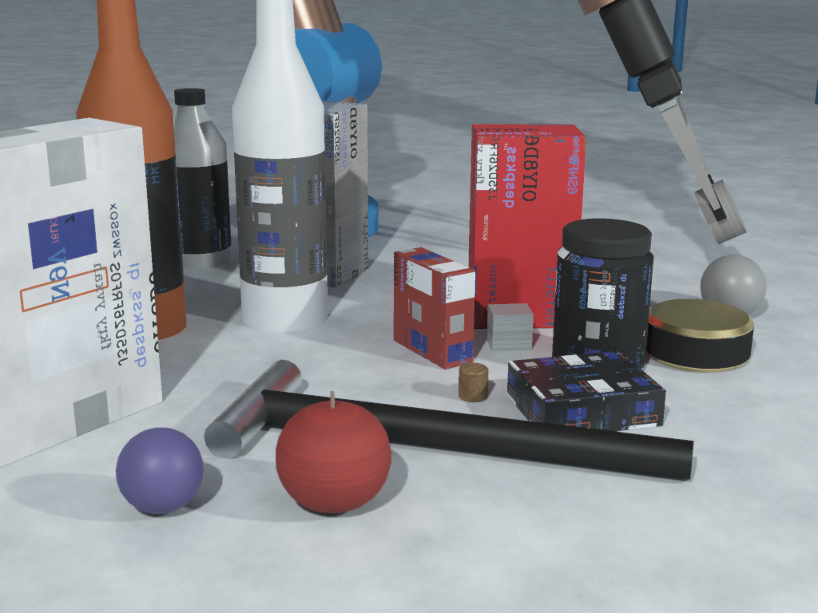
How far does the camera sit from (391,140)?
5.814 feet

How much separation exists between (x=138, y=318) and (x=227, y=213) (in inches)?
14.43

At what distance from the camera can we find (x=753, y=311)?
0.965 meters

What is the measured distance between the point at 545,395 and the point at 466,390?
74 mm

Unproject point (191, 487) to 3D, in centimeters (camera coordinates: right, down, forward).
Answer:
(-12.6, 10.5, 63.2)

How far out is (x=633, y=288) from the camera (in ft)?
2.661

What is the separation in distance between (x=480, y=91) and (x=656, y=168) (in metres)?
0.794

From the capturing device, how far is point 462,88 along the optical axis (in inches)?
91.74

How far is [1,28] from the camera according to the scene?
3597 millimetres

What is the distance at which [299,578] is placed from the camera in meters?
0.583

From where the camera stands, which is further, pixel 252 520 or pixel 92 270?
pixel 92 270

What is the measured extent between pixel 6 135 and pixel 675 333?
0.506 metres

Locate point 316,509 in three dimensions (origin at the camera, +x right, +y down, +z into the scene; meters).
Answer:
(-0.053, 0.118, 0.633)

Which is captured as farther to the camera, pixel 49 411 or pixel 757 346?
pixel 757 346

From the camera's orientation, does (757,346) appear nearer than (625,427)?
No

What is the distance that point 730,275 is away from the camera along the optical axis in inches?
37.18

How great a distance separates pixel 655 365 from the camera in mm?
870
